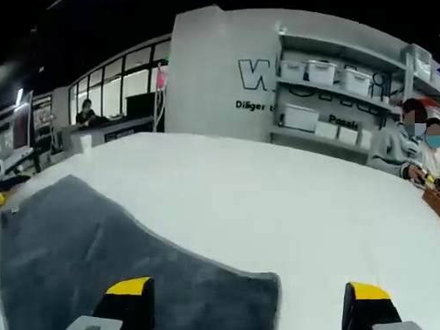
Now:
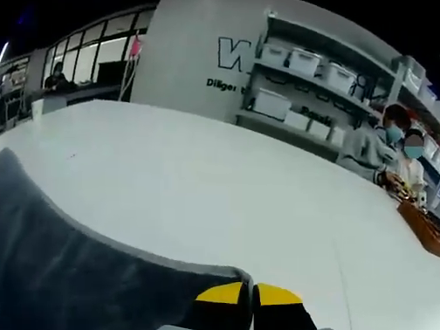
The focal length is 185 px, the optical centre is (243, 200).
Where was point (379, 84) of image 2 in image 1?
[394, 79]
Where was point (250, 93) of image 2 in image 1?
[278, 110]
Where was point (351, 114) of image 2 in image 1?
[374, 115]
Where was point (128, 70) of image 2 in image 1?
[158, 101]
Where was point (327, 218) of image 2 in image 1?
[356, 209]
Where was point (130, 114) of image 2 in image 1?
[182, 144]
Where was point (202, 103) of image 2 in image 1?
[235, 125]
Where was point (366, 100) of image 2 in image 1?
[385, 98]
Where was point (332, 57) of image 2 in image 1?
[345, 61]
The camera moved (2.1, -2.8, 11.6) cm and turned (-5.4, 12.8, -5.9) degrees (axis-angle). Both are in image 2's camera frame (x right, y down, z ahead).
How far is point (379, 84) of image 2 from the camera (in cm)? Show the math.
Same point in image 1: (394, 79)
Lens distortion: too large to triangulate
Depth ≈ 159.8 cm
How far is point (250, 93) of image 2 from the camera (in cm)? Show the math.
Same point in image 1: (278, 110)
Lens distortion: too large to triangulate
Depth ≈ 206.1 cm
